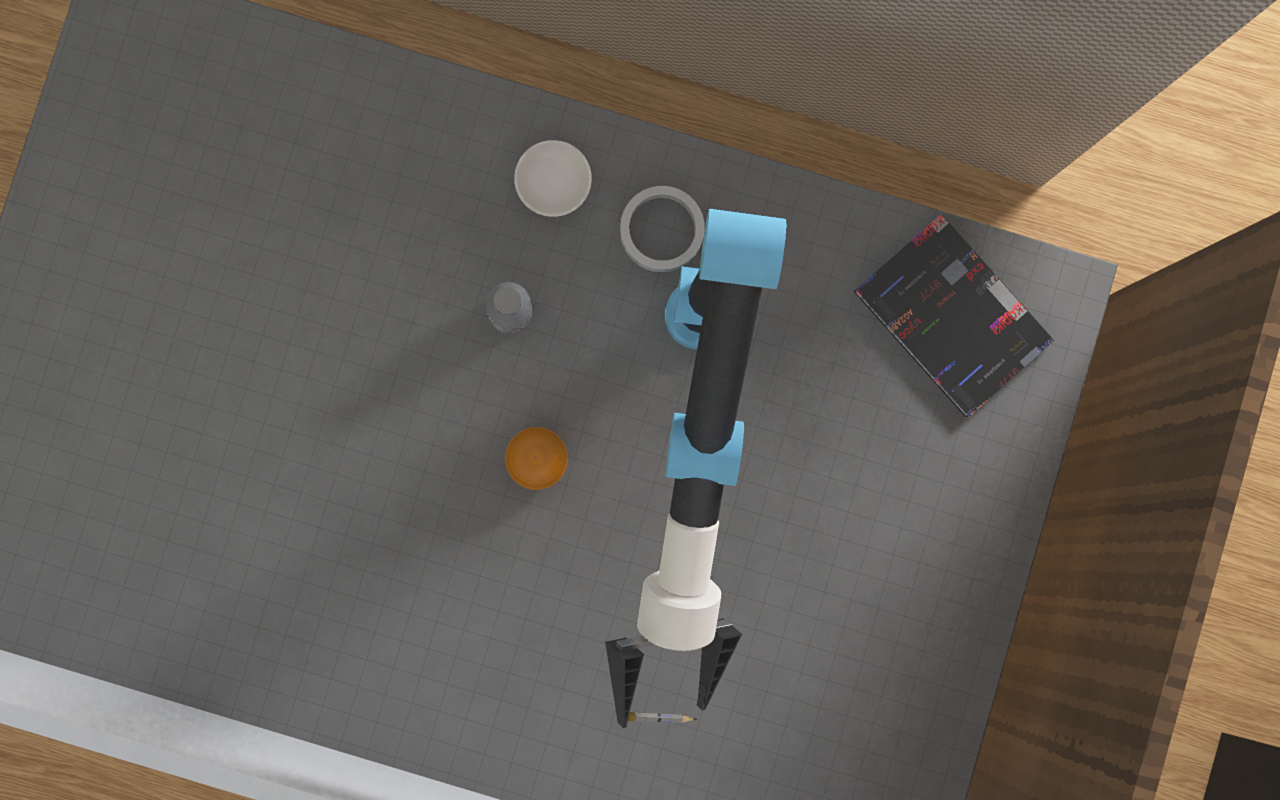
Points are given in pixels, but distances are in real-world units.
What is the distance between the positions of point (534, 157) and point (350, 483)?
426mm

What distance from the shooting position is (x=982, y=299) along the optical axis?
8.060 ft

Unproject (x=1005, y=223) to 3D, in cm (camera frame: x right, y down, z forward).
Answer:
(55.0, -26.6, 323.8)

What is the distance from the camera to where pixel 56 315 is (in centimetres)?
244.0

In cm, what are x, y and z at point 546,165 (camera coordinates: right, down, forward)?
(-10.7, -26.9, 246.7)

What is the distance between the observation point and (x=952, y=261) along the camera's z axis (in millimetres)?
2459

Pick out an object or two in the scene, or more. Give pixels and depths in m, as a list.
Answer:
- bottle (509, 308): 2.340 m

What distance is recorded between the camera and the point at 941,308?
2454 mm

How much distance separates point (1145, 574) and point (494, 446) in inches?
29.15

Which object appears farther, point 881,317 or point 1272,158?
point 1272,158

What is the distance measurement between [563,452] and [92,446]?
0.534 meters

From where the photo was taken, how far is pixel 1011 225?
3.238 meters

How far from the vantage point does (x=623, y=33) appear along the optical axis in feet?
10.103

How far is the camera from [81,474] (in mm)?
2428

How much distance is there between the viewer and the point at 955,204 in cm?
323.8

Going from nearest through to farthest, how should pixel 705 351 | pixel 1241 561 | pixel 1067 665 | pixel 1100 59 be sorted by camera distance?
pixel 705 351, pixel 1067 665, pixel 1100 59, pixel 1241 561

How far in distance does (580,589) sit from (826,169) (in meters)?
1.037

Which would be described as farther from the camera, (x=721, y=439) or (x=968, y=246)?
(x=968, y=246)
